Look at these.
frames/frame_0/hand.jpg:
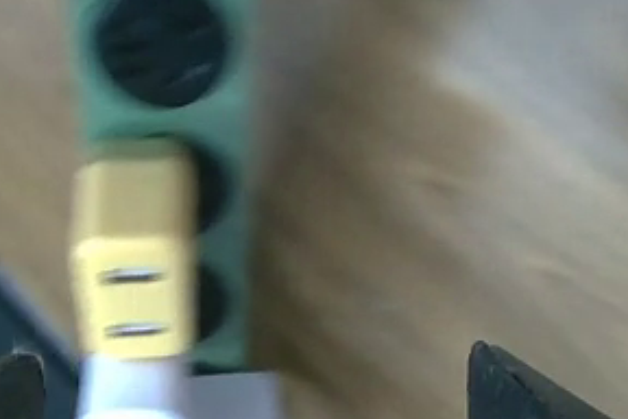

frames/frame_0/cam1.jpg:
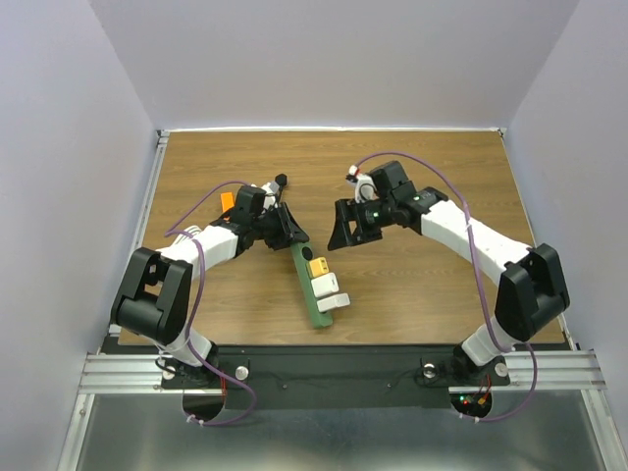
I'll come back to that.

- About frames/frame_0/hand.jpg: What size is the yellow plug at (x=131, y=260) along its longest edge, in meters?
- About 0.056 m.
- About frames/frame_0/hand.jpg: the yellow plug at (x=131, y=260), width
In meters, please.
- About 0.029 m.
